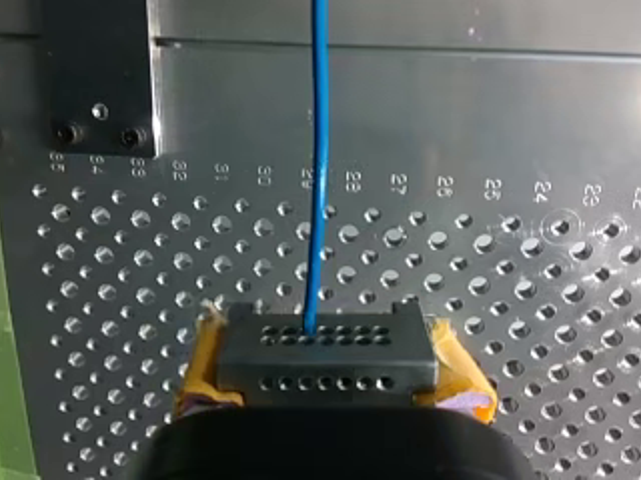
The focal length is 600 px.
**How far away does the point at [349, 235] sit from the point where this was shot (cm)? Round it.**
28

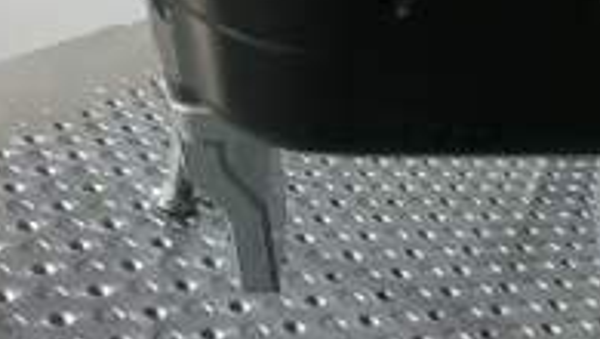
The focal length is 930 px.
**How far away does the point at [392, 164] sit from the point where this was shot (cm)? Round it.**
45

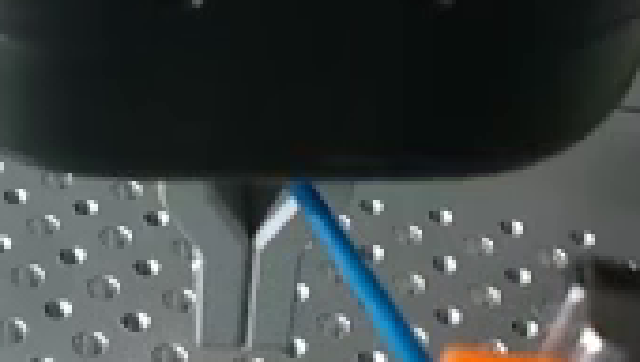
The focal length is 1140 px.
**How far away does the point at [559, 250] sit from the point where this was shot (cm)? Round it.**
33

